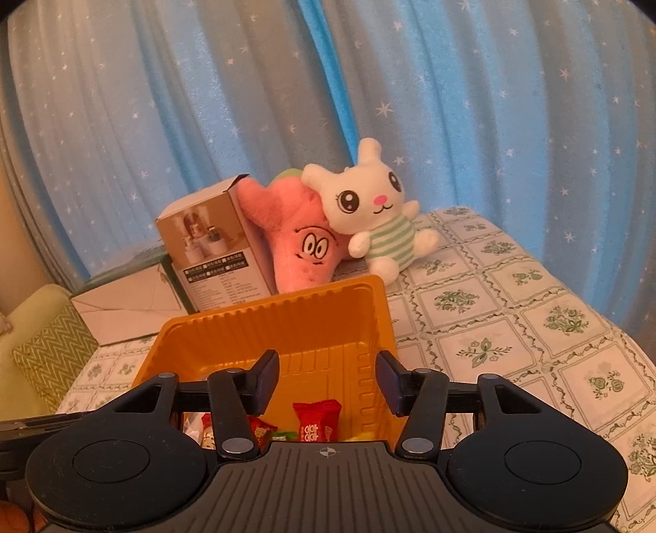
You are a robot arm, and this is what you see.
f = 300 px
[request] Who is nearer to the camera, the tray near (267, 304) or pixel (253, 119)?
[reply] The tray near (267, 304)
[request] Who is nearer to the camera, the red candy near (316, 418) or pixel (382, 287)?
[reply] The red candy near (316, 418)
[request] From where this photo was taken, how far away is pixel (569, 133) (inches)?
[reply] 16.8 in
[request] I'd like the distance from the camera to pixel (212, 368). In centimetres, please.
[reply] 35.8 cm
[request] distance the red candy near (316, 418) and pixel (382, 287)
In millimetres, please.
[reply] 133 mm
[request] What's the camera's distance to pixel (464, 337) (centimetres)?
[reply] 29.0 cm
